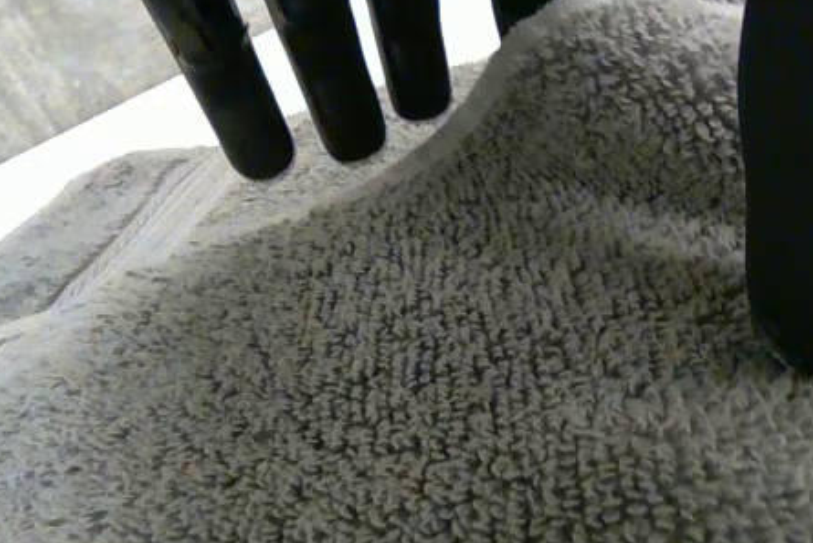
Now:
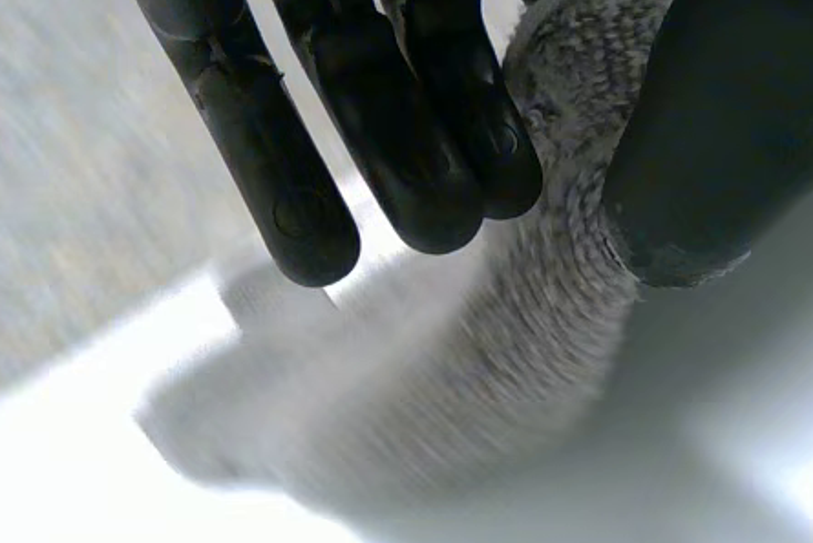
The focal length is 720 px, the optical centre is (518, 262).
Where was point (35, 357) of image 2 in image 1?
out of view
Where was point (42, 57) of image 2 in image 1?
out of view
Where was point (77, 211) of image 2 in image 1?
out of view
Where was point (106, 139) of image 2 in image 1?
out of view
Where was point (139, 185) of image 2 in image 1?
out of view
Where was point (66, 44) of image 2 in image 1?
out of view
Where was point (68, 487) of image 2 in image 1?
out of view
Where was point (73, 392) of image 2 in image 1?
out of view
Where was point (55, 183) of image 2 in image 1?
out of view
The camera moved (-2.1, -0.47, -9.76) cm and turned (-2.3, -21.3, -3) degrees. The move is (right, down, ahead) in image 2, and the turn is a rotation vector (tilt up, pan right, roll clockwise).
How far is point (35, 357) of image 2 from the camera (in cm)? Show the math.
Match in image 1: out of view, so can't triangulate
Estimated depth ≈ 56.1 cm
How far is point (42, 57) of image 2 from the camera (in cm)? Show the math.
Match in image 1: out of view, so can't triangulate
Estimated depth ≈ 52.1 cm
